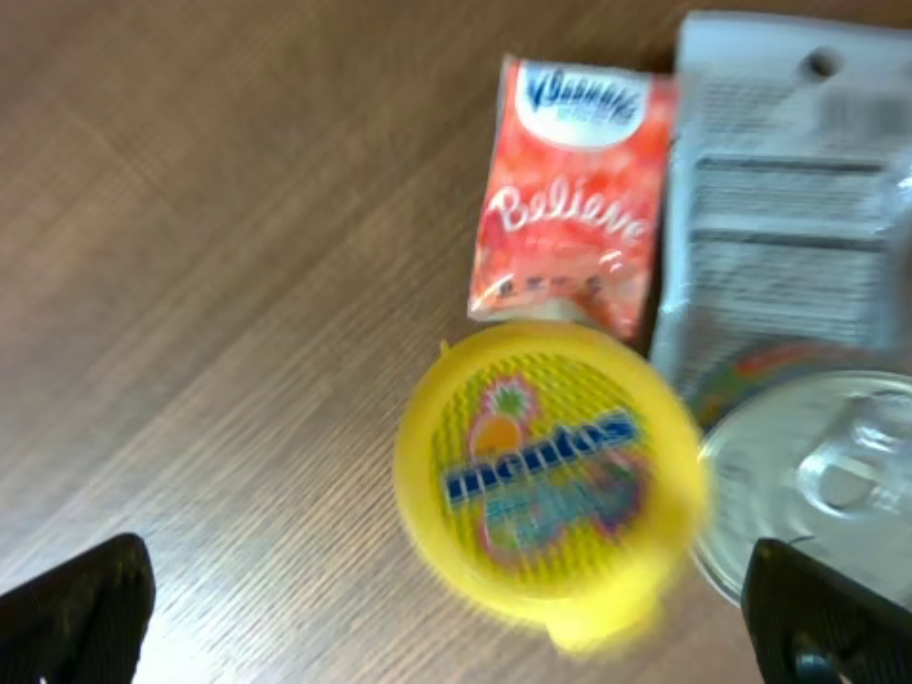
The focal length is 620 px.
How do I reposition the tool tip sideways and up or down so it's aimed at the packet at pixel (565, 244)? Right by 3.2cm, then up by 2.5cm.
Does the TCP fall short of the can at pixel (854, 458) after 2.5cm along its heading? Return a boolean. True
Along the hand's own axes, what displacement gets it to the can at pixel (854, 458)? Right by 10.4cm, then down by 2.1cm, then forward by 5.9cm.
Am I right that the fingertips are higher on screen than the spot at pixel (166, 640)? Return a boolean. True.
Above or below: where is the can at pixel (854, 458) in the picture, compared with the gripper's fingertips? Above.
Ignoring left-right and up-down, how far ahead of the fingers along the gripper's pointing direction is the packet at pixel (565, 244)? 9.4cm.
